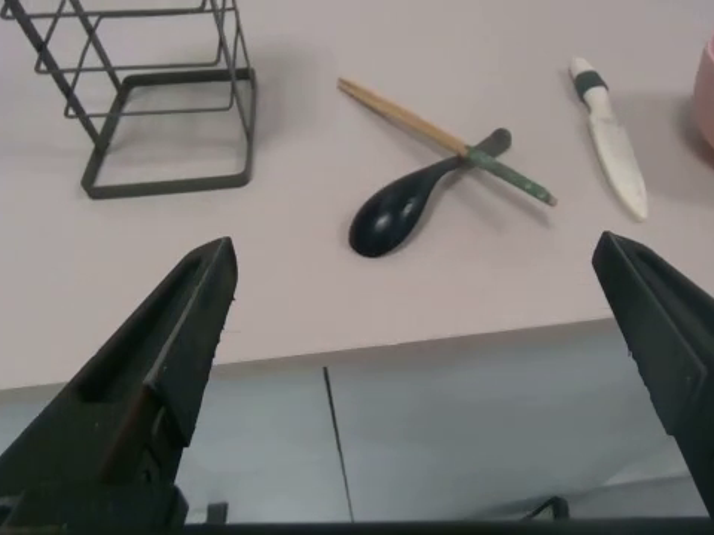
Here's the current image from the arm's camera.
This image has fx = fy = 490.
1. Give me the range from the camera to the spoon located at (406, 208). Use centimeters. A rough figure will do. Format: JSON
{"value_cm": 31}
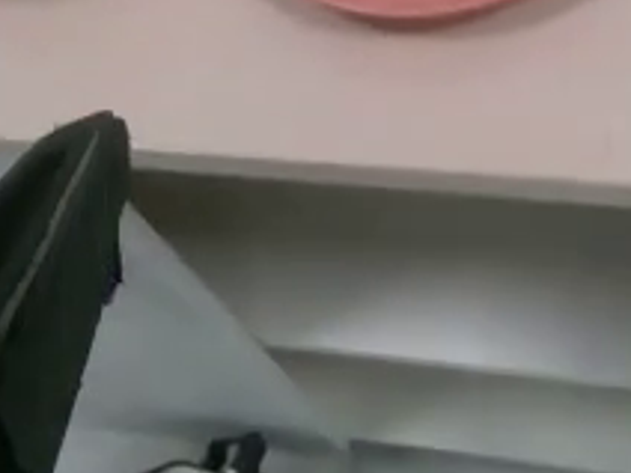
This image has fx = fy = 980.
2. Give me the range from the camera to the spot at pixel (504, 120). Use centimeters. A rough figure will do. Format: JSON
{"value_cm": 37}
